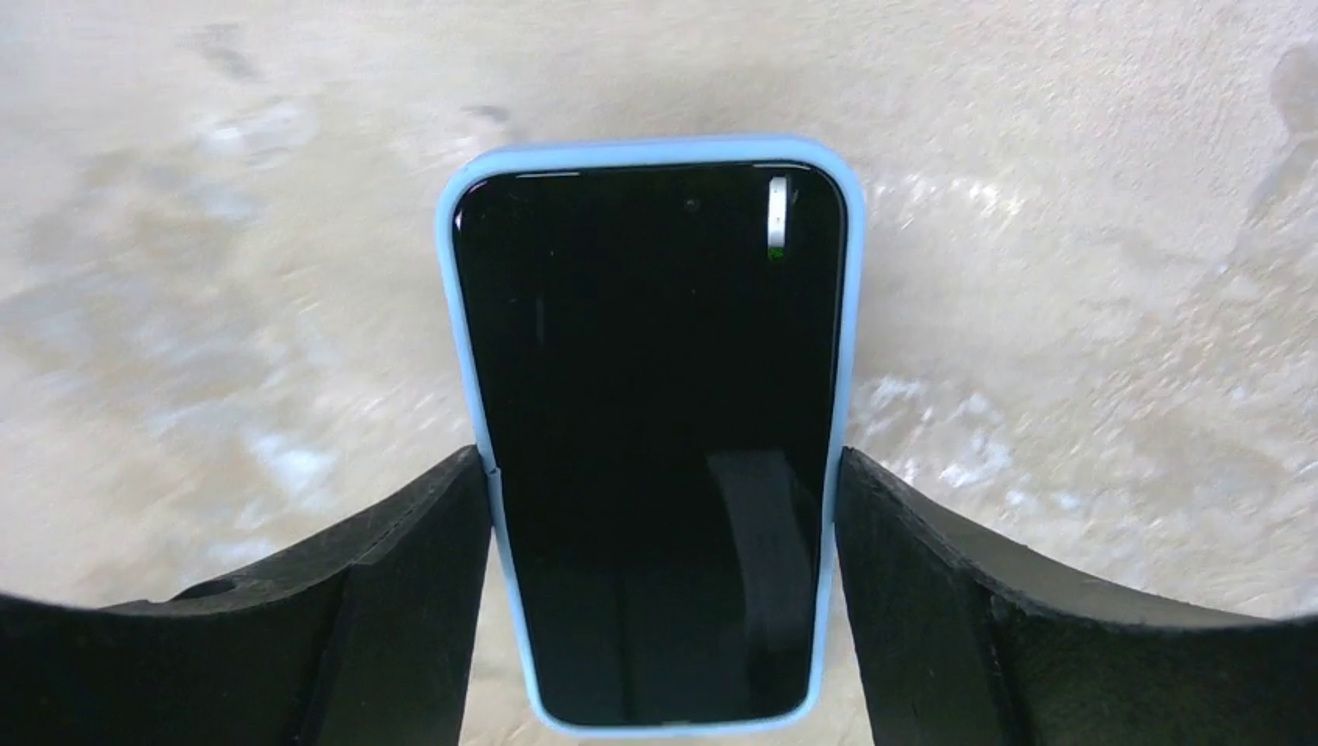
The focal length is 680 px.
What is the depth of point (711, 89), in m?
0.15
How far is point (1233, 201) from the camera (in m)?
0.15
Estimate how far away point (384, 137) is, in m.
0.16
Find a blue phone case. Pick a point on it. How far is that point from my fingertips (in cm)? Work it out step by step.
Where the fingertips would meet: at (662, 501), depth: about 14.8 cm
Blue phone case: at (734, 148), depth: about 11.4 cm
Ahead = object depth - fingertip depth = 11.4 - 14.8 = -3.4 cm
Right of the fingertips: about 1.3 cm
Down from the fingertips: about -6.6 cm
Total distance = sqrt(ahead^2 + right^2 + down^2) = sqrt((-3.4)^2 + 1.3^2 + (-6.6)^2) = 7.5 cm
